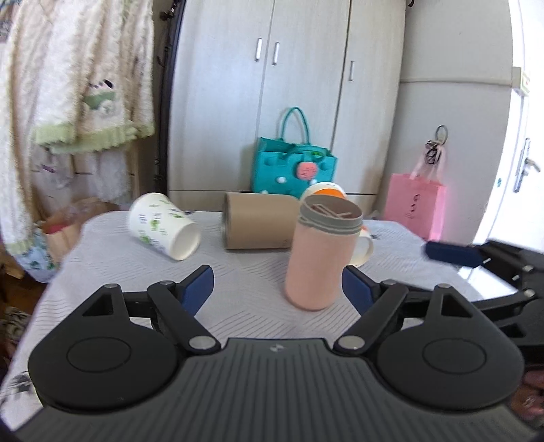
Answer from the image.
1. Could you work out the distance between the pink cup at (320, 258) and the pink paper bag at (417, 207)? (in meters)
0.888 metres
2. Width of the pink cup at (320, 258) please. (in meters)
0.057 metres
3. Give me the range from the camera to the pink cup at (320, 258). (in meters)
0.220 metres
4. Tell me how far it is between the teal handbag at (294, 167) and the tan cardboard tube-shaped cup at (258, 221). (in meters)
0.584 metres
